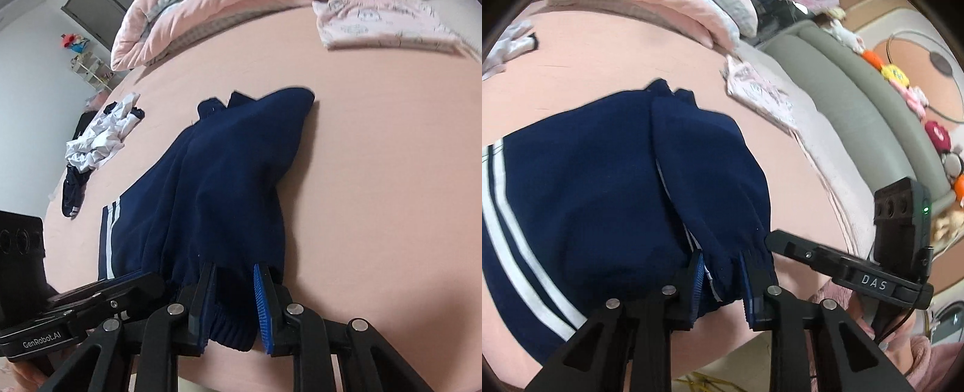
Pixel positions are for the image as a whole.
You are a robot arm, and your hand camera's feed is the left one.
**Question:** Of the pink bed at (393, 179) and the spot at pixel (161, 142), which one is farther from the camera? Reply in plain English.
**Answer:** Probably the spot at pixel (161, 142).

**Question:** Of the spot at pixel (404, 227) and the spot at pixel (98, 133), which one is farther from the camera? Reply in plain English.
**Answer:** Probably the spot at pixel (98, 133).

**Question:** Of the spot at pixel (179, 206) and the spot at pixel (95, 159), which one is farther from the camera? Reply in plain English.
**Answer:** Probably the spot at pixel (95, 159).

**Question:** Of the spot at pixel (120, 298) and the spot at pixel (396, 143), which one is farther from the camera? Reply in plain English.
**Answer:** Probably the spot at pixel (396, 143).

